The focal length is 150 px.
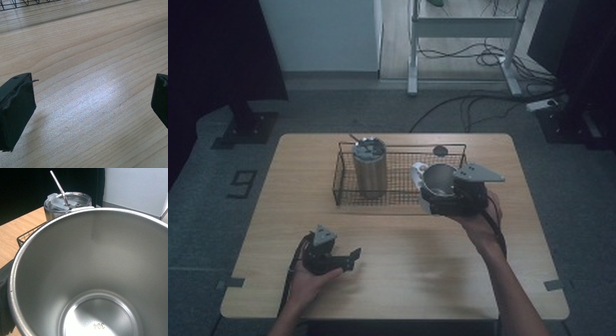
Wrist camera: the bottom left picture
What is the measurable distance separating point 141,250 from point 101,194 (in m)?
1.990

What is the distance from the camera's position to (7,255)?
1.396 feet

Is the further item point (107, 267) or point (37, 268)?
point (107, 267)

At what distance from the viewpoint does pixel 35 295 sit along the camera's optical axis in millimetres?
82

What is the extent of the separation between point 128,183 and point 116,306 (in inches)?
74.18

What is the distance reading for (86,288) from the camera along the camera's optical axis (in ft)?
0.381

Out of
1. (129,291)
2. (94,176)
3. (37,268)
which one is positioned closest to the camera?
(37,268)

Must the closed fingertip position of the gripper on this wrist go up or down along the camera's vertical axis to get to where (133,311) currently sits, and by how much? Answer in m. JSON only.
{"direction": "down", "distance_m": 0.035}

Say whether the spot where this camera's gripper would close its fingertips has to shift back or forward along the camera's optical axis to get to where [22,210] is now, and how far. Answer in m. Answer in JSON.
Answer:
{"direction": "forward", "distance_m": 1.007}

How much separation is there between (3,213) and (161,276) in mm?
1121

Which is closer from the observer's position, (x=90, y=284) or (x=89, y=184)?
(x=90, y=284)

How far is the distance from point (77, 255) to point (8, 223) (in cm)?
54.1

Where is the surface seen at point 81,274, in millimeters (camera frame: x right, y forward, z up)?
(-2, 110, -16)

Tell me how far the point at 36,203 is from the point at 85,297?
1213mm

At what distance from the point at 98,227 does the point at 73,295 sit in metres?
0.052

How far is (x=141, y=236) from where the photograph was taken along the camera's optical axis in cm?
9.1

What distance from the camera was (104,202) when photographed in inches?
81.16

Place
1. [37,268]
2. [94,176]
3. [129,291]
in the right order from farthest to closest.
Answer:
[94,176] → [129,291] → [37,268]

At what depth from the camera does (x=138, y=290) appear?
0.101 metres

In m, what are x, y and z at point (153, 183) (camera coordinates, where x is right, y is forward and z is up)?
(0.738, 1.576, 0.723)

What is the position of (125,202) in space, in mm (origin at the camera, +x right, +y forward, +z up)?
(523, 1885, 618)

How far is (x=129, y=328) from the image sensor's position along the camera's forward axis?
0.328 feet

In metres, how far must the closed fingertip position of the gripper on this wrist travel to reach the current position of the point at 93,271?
0.010

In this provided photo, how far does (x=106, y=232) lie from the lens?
0.321 feet

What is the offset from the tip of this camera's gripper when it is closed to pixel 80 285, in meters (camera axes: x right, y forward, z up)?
(-0.016, 0.000, -0.018)

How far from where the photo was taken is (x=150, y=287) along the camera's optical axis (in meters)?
0.095

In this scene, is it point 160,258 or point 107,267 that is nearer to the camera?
point 160,258
